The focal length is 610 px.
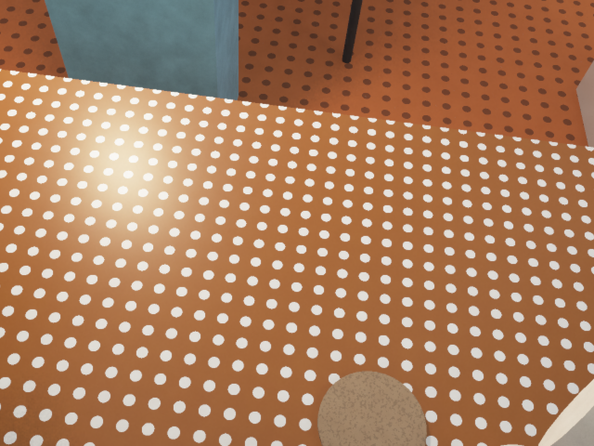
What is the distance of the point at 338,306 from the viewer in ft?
1.927

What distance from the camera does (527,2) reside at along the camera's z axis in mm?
2065

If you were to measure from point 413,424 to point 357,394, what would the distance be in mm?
53

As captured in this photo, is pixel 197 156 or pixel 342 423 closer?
pixel 342 423

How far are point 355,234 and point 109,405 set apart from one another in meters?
0.289

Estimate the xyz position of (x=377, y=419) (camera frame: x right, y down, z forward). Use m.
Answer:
(0.069, 0.170, 0.525)

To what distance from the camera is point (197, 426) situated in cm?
51.3

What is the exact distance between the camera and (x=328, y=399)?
0.531 meters

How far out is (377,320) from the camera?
0.582 m

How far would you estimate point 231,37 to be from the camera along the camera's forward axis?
1.430 metres

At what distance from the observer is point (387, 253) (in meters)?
0.626

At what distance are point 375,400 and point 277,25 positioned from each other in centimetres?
157.5

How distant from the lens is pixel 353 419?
0.523 meters

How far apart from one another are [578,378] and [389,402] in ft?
0.600

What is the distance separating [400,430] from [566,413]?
0.610 feet

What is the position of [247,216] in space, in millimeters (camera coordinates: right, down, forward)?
(-52, -7, 639)

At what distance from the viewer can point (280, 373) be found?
54.5 centimetres

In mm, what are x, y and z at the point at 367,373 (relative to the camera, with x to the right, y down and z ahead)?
(63, 136, 547)

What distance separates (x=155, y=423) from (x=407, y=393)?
22.1cm
